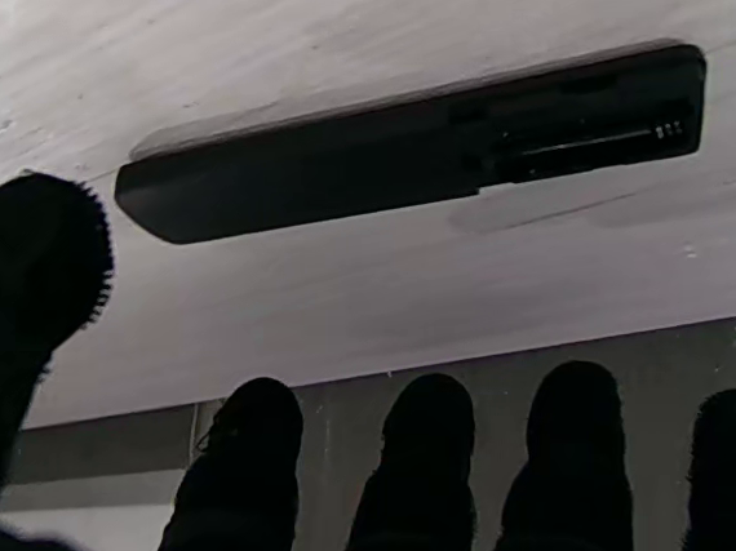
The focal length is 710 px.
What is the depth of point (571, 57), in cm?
15.3
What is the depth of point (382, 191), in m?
0.19
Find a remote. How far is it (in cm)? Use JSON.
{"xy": [411, 147], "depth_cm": 16.9}
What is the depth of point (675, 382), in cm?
35.7
